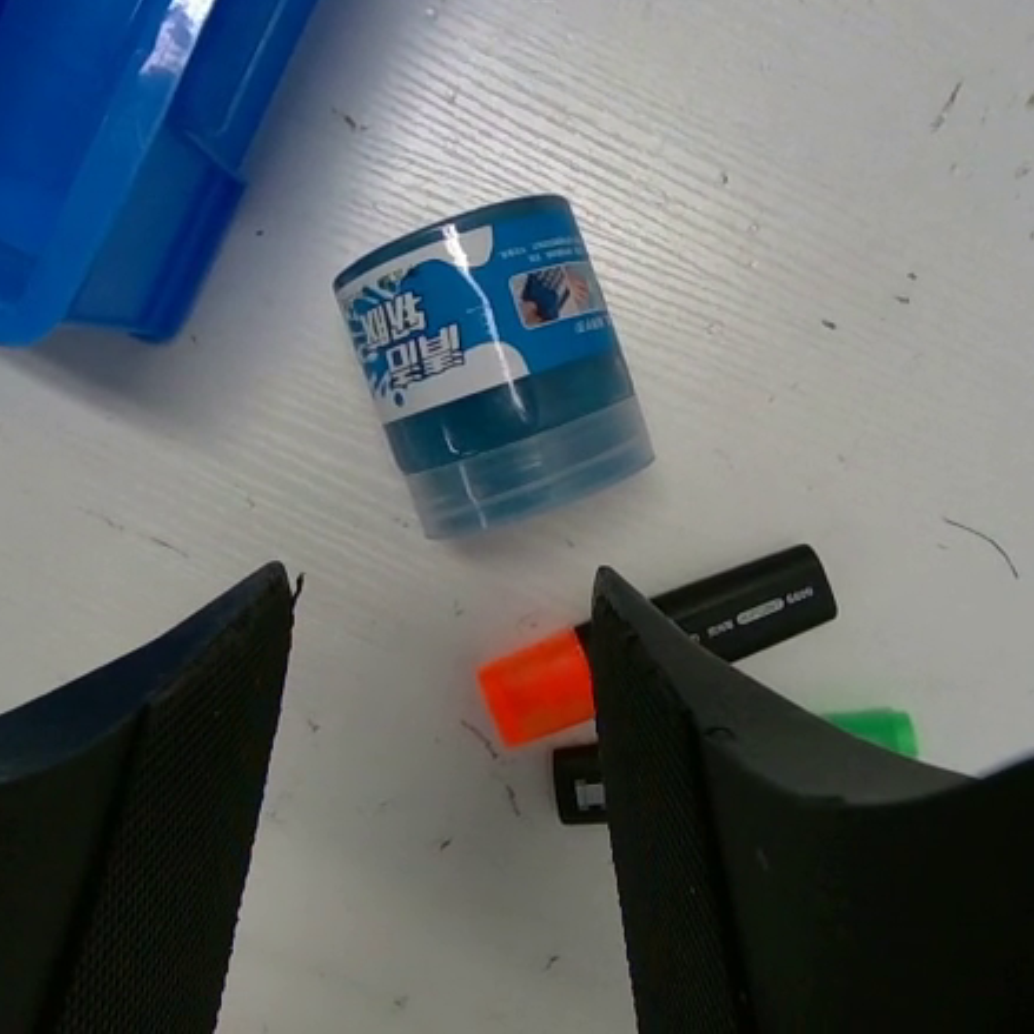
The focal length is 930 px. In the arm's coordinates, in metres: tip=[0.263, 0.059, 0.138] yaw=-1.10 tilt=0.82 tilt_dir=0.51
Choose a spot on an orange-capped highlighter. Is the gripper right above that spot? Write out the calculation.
Orange-capped highlighter: pixel (740, 611)
Going straight down, the gripper lands at: (463, 532)
Gap right in the image ≈ 0.075 m
Gap up in the image ≈ -0.028 m
Image right, in the arm's axes = (cos(yaw), sin(yaw)) = (cos(-1.10), sin(-1.10)) = (0.454, -0.891)
Image up, in the arm's axes = (-sin(yaw), cos(yaw)) = (0.891, 0.454)
Move = gap right × image right + gap up × image up = 0.075 × (0.454, -0.891) + (-0.028) × (0.891, 0.454) = (0.009, -0.080) m
Goal = tip + move = (0.263, 0.059) + (0.009, -0.080) = (0.272, -0.021) m
Distance to move = √(0.009² + (-0.080)²) = 0.081 m
Lined up (within 0.02 m)? 0.081 ≥ 0.02, so no
